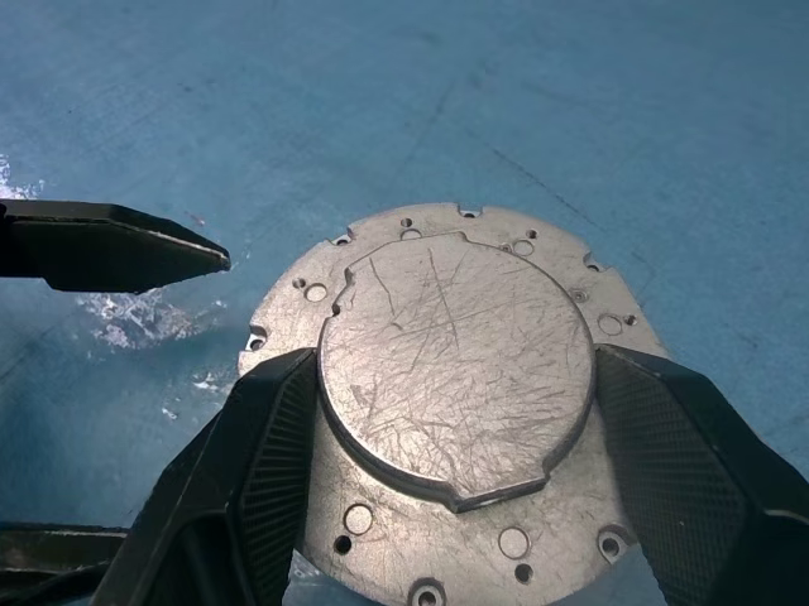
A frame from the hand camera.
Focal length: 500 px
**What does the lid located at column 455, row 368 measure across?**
about 5.4 centimeters

